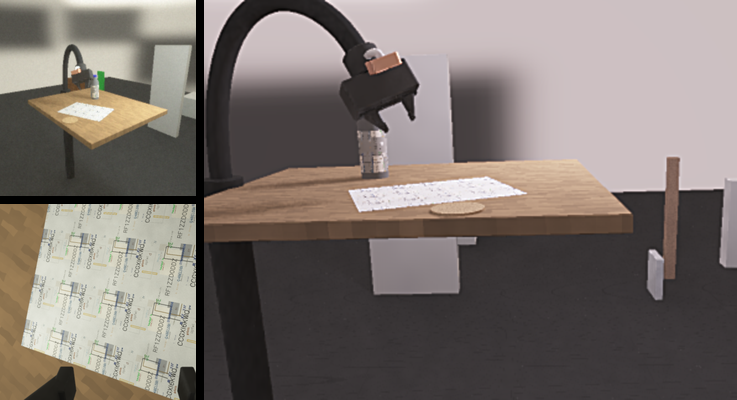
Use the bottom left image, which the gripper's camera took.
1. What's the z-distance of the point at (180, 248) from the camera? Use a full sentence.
The point at (180, 248) lies at roughly 21.1 cm from the camera.
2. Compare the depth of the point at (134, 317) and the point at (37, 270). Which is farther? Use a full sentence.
Ranking the point at (134, 317) and the point at (37, 270) by depth, the farther comes out as the point at (37, 270).
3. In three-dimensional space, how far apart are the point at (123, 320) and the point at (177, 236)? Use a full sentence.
The distance of the point at (123, 320) from the point at (177, 236) is about 11.2 cm.
